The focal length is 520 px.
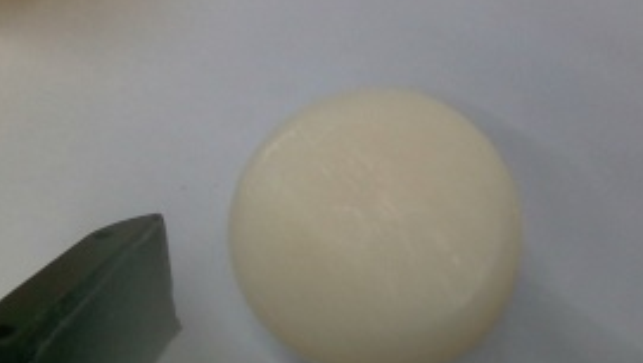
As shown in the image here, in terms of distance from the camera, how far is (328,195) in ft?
0.37

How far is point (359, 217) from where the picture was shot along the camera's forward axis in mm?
108

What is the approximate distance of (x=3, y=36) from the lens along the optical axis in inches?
7.94

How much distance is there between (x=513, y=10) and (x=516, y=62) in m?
0.02

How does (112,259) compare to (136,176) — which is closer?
(112,259)

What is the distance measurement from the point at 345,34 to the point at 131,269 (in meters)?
0.12

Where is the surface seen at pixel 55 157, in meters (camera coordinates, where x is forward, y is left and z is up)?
(0.176, 0.086, 0.007)

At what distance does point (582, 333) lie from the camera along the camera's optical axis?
0.409ft

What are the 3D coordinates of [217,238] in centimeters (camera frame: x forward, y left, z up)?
(15.4, 3.0, -1.7)

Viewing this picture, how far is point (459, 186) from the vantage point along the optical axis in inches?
4.24

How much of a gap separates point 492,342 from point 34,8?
0.20 metres

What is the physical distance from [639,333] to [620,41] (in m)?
0.09

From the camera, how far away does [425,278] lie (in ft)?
0.33

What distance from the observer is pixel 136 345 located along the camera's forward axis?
83mm

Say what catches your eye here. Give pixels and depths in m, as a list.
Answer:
- cream round soap-like puck [376, 231]: 0.107 m

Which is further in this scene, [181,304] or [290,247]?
[181,304]

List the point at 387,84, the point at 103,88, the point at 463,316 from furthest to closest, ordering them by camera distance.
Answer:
the point at 103,88 > the point at 387,84 > the point at 463,316

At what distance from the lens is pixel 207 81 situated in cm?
17.6
